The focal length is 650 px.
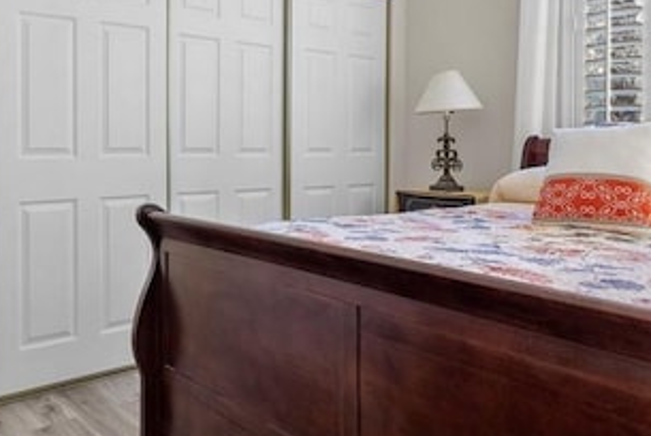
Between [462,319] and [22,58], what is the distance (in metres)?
2.23

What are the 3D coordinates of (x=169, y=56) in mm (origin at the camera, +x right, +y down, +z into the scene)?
(-782, -805, 3083)

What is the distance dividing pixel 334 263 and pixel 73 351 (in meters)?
1.95

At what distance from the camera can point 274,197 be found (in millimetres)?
3714

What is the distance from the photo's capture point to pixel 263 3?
11.5ft

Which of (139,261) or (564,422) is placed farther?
(139,261)

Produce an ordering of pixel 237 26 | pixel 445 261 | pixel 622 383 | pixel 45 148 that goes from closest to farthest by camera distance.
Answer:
1. pixel 622 383
2. pixel 445 261
3. pixel 45 148
4. pixel 237 26

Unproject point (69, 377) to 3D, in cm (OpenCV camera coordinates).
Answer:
(-115, 70, 287)

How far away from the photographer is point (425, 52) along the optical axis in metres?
4.26

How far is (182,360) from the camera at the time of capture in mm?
1876

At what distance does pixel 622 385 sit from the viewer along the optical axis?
97cm

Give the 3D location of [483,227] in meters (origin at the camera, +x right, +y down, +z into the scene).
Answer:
(0.51, 0.02, 2.22)

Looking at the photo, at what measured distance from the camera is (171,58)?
10.2 ft

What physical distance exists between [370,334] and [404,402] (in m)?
0.14

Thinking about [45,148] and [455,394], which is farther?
[45,148]

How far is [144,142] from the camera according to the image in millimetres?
3029

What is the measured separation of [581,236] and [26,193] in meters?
2.13

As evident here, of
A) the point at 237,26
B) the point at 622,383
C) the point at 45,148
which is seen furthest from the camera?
the point at 237,26

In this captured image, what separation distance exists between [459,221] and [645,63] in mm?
1602

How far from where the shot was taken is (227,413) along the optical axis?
1702mm

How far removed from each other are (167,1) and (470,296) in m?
2.48

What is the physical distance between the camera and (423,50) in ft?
14.0

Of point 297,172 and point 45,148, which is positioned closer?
point 45,148
